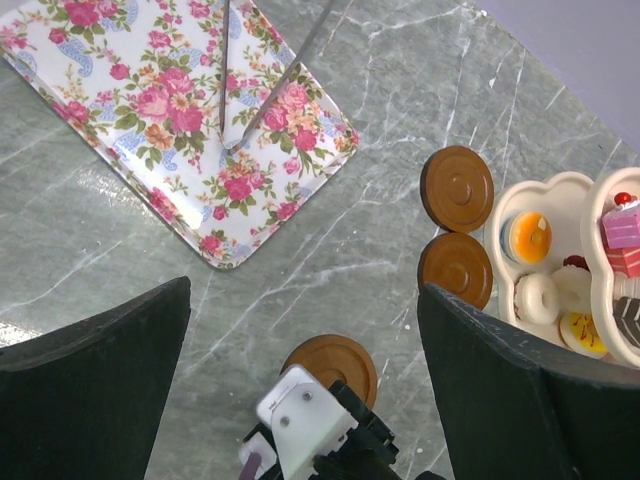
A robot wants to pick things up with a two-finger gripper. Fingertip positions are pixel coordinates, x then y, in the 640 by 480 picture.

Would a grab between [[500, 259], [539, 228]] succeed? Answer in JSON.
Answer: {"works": true}

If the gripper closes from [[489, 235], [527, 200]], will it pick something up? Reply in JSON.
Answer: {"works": false, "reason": "slips"}

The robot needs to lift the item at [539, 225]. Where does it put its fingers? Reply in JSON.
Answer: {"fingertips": [[515, 208], [519, 269]]}

